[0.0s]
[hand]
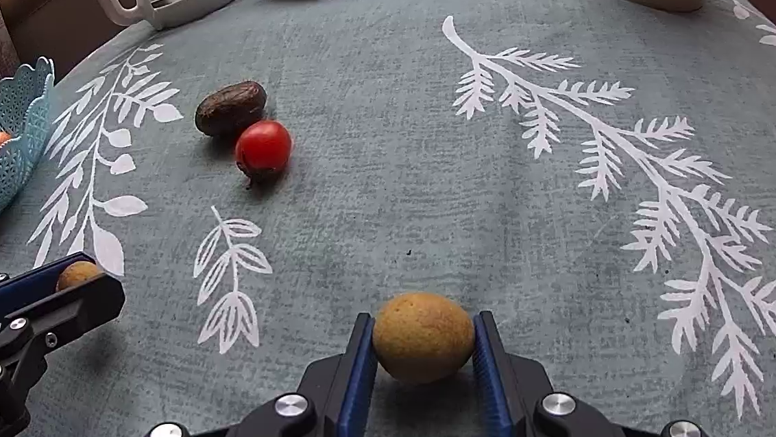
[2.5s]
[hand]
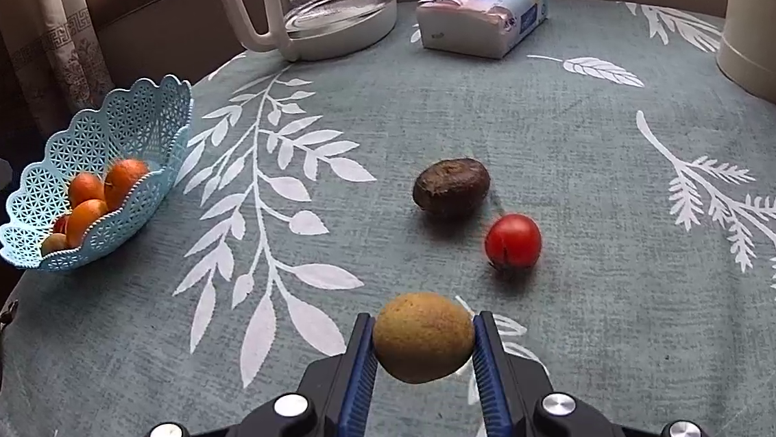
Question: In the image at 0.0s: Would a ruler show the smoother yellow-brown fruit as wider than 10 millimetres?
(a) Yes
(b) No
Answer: (a) Yes

